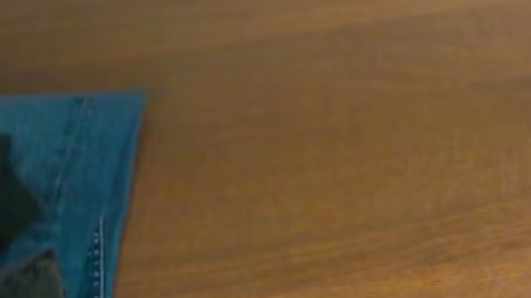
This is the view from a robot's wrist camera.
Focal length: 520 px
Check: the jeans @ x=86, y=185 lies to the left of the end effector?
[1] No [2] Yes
[2]
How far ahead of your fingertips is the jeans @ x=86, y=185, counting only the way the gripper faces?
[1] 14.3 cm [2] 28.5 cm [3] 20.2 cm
[2]
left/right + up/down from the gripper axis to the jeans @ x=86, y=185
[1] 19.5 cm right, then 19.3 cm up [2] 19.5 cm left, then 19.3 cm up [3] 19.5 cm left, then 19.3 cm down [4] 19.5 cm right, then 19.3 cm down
[3]
